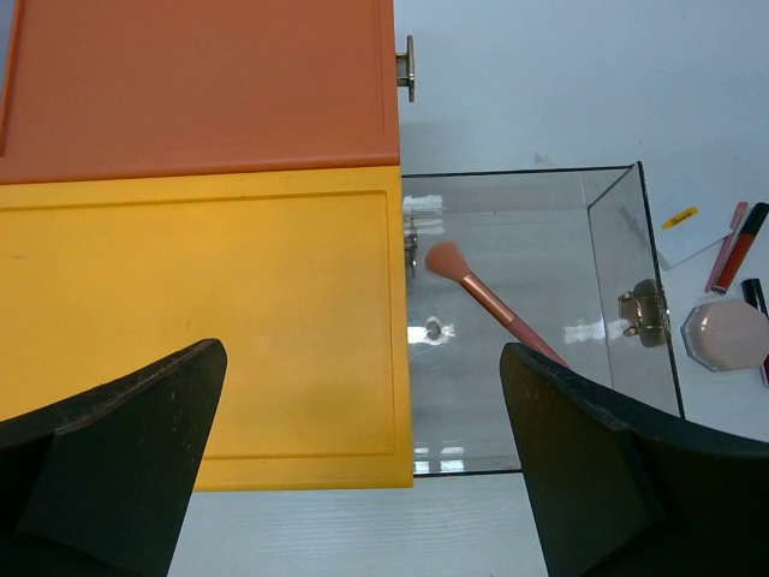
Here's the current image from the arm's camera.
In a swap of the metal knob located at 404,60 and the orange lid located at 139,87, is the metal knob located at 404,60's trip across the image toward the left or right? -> Left.
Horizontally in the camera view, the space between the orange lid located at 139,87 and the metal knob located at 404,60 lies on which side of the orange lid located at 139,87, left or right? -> Right.
